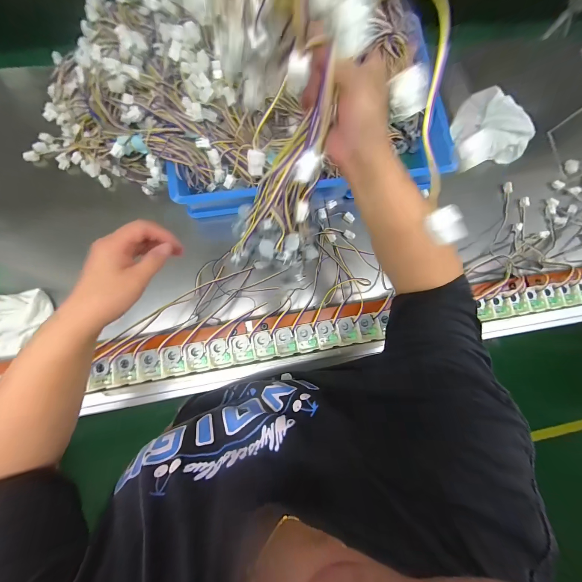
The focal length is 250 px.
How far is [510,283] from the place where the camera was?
0.472 meters

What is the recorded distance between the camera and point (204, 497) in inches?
8.00

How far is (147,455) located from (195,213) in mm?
463

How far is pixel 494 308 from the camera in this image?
0.447 meters

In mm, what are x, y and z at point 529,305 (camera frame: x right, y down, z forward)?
(430, 27, 455)

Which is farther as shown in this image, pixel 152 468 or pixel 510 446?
pixel 152 468

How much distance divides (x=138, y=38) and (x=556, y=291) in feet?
2.701

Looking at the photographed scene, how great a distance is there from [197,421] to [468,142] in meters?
0.874

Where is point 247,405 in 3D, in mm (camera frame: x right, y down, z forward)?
(-52, 136, 299)

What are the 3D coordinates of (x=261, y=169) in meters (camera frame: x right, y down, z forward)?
(-0.032, -0.132, 0.273)

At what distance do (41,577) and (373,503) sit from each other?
0.225 meters

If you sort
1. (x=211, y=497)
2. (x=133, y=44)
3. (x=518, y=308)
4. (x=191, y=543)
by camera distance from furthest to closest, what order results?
(x=518, y=308) → (x=133, y=44) → (x=211, y=497) → (x=191, y=543)

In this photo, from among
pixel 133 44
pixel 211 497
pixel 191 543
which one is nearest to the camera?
pixel 191 543

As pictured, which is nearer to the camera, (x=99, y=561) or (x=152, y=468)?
(x=99, y=561)

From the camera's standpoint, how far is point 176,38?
0.388m

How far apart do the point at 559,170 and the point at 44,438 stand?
115.7 cm

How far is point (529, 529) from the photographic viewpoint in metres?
0.160

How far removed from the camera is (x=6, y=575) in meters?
0.160

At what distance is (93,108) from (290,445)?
642 mm

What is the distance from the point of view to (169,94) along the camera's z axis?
41.2 cm

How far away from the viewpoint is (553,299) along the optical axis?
1.515 feet

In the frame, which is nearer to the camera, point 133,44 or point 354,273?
point 133,44

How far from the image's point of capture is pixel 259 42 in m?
0.215
